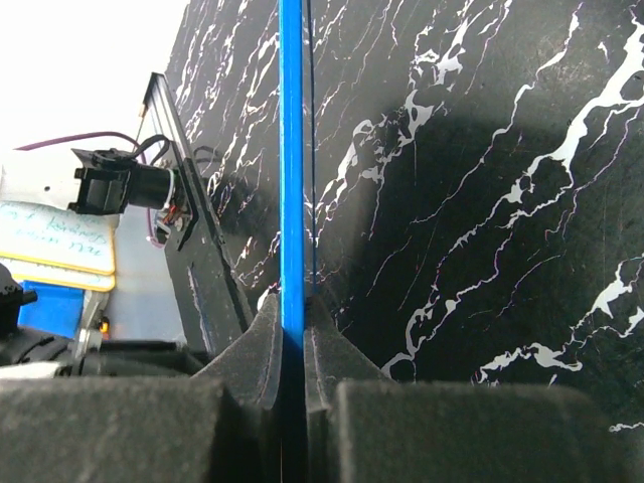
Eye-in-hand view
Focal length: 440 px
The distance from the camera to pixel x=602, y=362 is 7.4 inches.
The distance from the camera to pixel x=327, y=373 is 3.1 inches.
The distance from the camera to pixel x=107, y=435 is 1.2 inches.
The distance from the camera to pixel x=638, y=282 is 7.1 inches.
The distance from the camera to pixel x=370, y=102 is 12.8 inches.
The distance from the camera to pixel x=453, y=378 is 9.5 inches.
